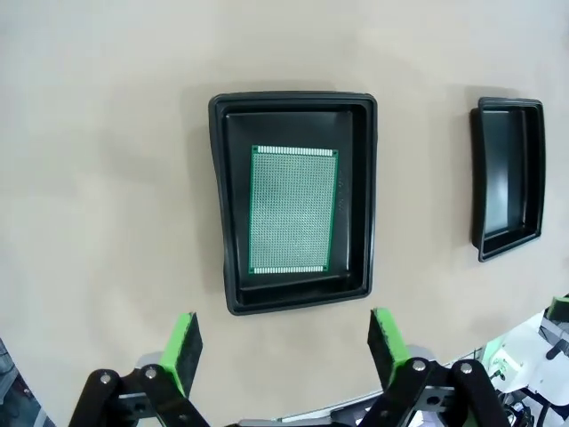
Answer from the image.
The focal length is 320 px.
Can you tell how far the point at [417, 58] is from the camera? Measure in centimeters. 28.5 centimeters
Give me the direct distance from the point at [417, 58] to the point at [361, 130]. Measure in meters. 0.112 meters
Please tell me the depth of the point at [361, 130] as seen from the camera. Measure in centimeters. 27.2 centimeters
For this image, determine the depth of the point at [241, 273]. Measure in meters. 0.302 meters
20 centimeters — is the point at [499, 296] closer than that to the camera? no
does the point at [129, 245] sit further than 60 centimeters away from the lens no
